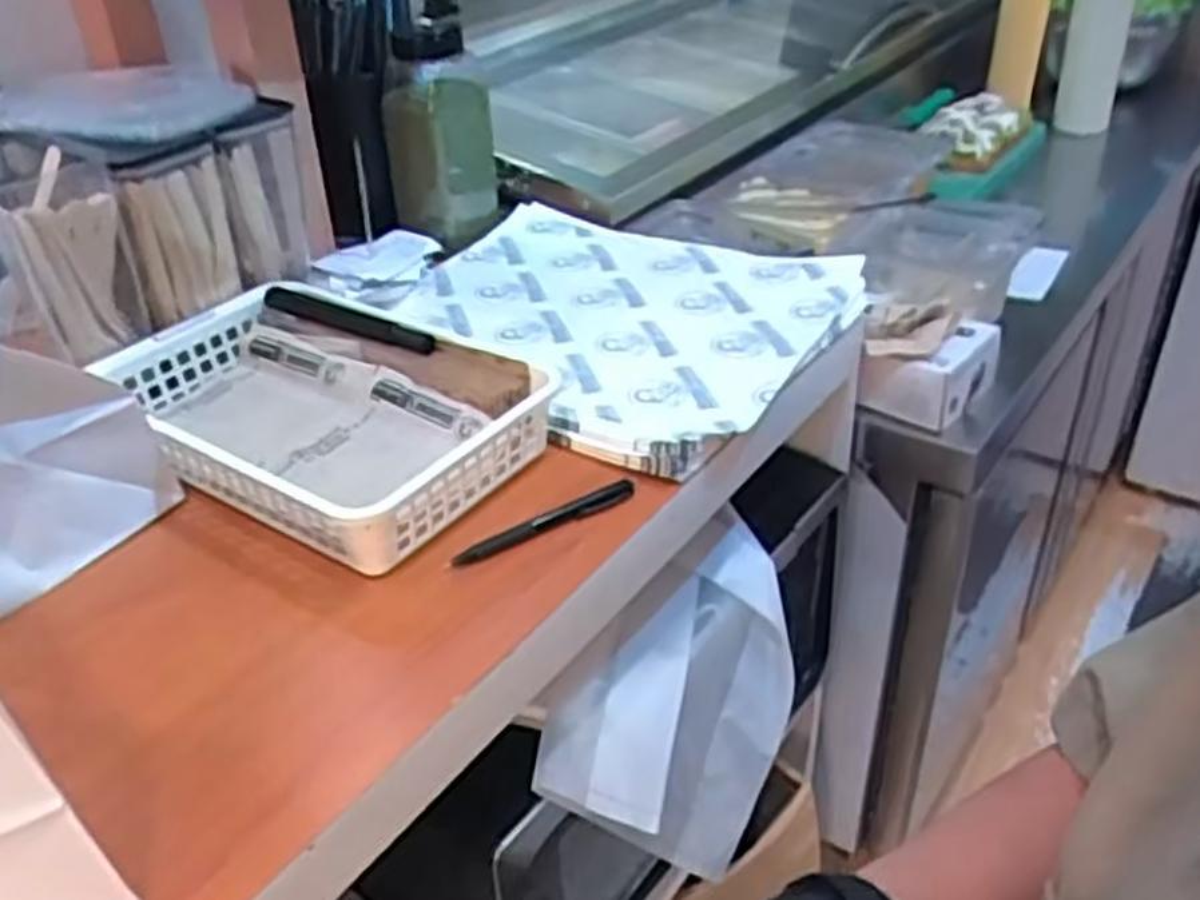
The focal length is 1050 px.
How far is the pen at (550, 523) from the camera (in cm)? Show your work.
Edge pixels: (450, 562), (635, 486)
True size across the line of sight ≈ 12.5 cm
Size in the image = √((635 − 450)² + (562 − 486)²) = 200 px
Distance from the camera = focal length × true size / size in the image = 1050 × 12.5 / 200 = 65.6 cm
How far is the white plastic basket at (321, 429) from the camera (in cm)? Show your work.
Edge pixels: (110, 355), (497, 490)
True size across the line of sight ≈ 28.5 cm
Size in the image = √((497 − 110)² + (490 − 355)²) = 410 px
Distance from the camera = focal length × true size / size in the image = 1050 × 28.5 / 410 = 73.0 cm
